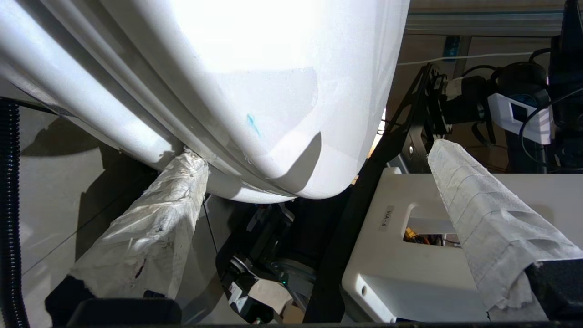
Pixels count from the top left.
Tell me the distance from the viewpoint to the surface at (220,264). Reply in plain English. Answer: Seen from the camera, the surface at (220,264) lies at a depth of 18.0 inches.
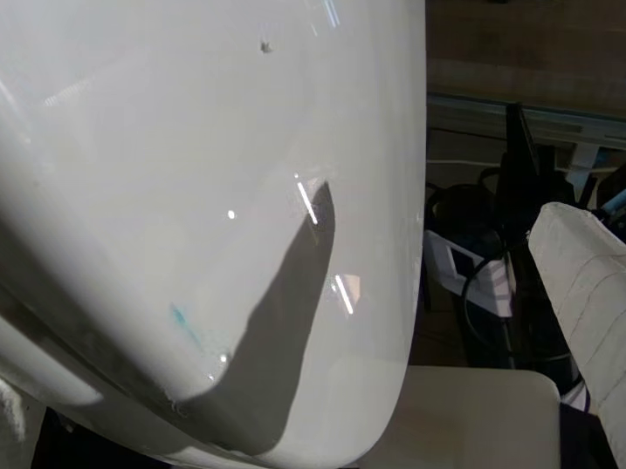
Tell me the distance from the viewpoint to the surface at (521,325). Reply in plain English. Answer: Seen from the camera, the surface at (521,325) lies at a depth of 25.5 inches.
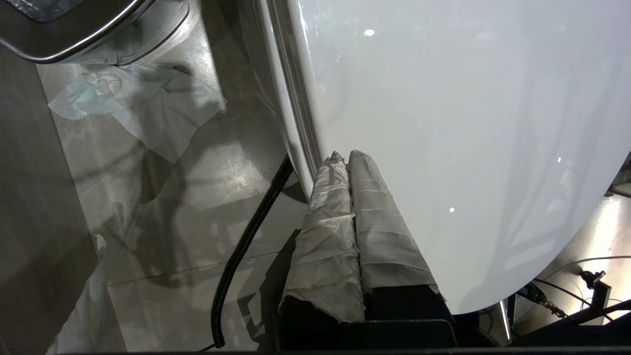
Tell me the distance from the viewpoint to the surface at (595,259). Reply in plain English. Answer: Seen from the camera, the surface at (595,259) lies at a depth of 44.4 inches.
